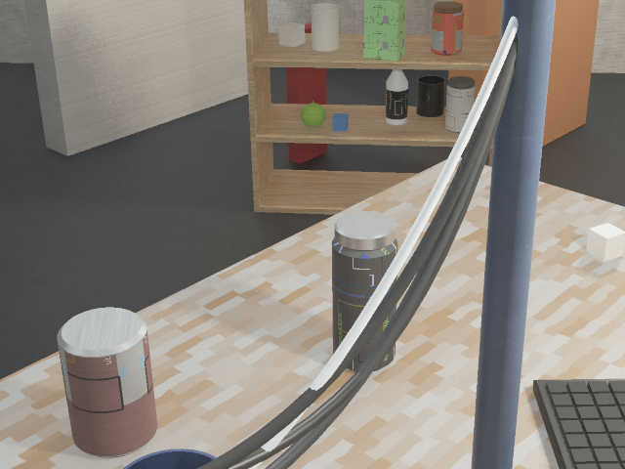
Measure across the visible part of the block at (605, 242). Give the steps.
Actual size ≈ 4.7 cm
Edge pixels: (603, 261), (608, 223)
Size in the image = √((608 − 603)² + (261 − 223)²) = 38 px
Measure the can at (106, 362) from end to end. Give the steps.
Actual size ≈ 12.6 cm
Edge pixels: (98, 309), (121, 456)
Size in the image = √((121 − 98)² + (456 − 309)²) = 149 px
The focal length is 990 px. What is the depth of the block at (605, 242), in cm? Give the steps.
Depth = focal length × actual size ÷ size in the image = 990 × 4.7 ÷ 38 = 122.4 cm
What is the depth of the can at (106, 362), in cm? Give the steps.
Depth = focal length × actual size ÷ size in the image = 990 × 12.6 ÷ 149 = 83.7 cm
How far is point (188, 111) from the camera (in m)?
3.491
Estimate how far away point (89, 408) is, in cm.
82.0
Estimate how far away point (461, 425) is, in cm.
87.8
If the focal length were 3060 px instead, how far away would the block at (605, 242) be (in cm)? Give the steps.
Depth = focal length × actual size ÷ size in the image = 3060 × 4.7 ÷ 38 = 378.5 cm
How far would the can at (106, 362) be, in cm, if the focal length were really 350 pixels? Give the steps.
Depth = focal length × actual size ÷ size in the image = 350 × 12.6 ÷ 149 = 29.6 cm
